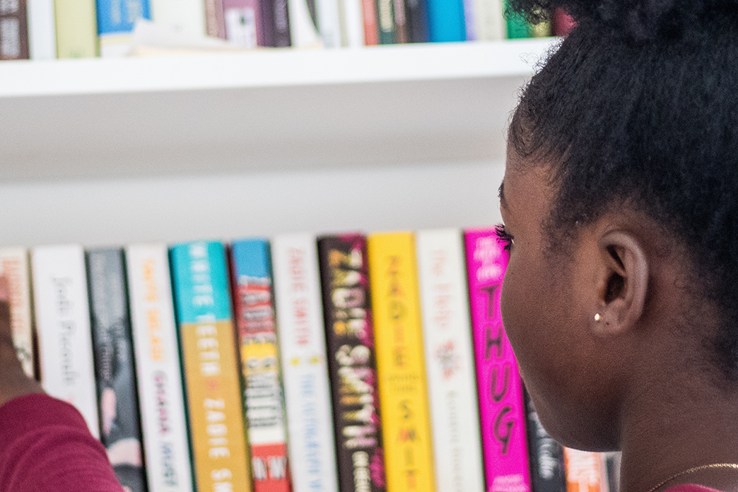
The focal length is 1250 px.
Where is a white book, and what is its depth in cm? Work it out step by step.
Location: (64, 327)
Opposite edges: (53, 246), (92, 433)
Apparent size = √((92 − 53)² + (433 − 246)²) = 191 px
Actual size ≈ 14.0 cm
Distance = focal length × actual size ÷ apparent size = 1250 × 14.0 ÷ 191 = 91.6 cm
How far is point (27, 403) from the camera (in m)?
0.871
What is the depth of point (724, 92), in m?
0.673
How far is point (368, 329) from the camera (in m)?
0.932
